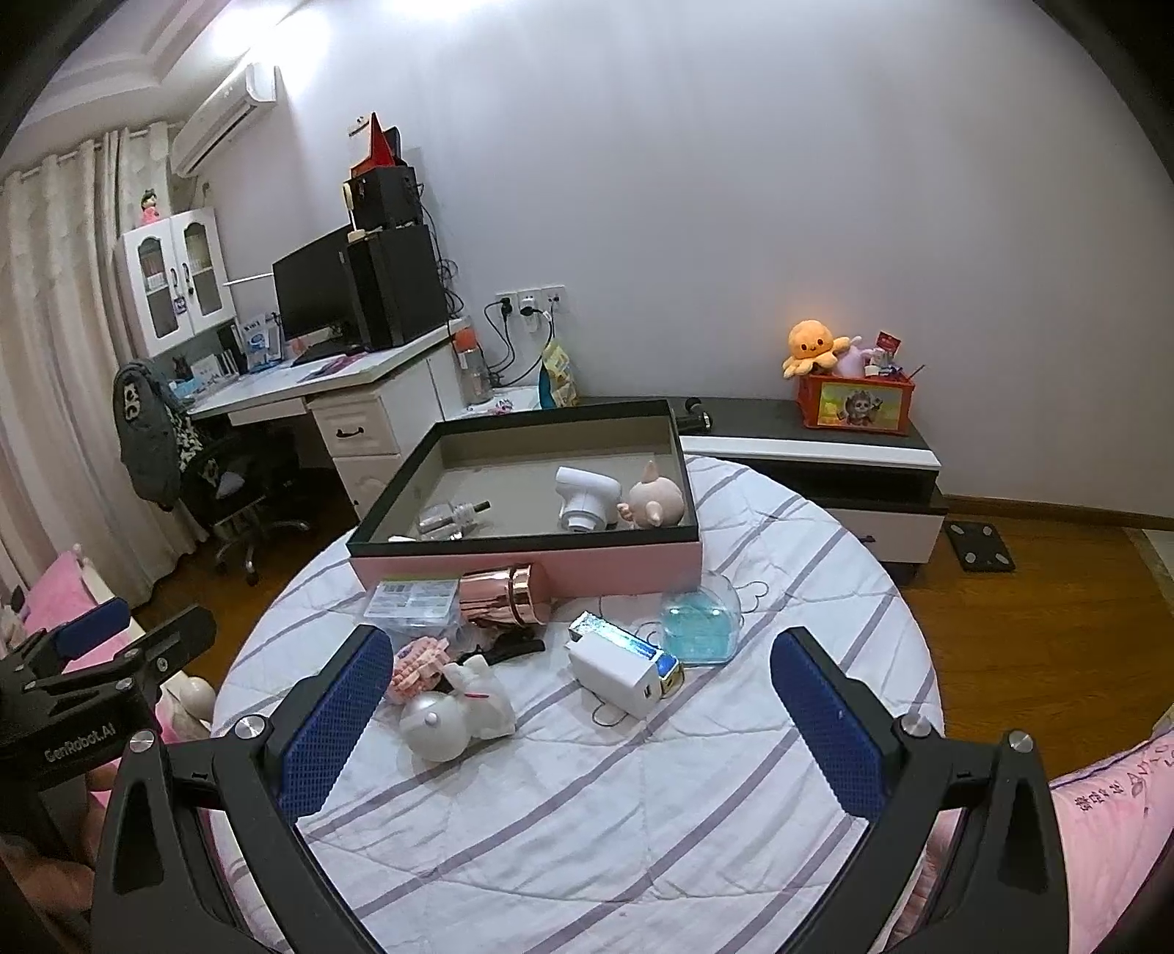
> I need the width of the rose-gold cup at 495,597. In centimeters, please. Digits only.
4.0
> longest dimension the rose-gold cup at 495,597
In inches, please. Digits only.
2.5
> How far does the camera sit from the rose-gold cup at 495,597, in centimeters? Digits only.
29.5
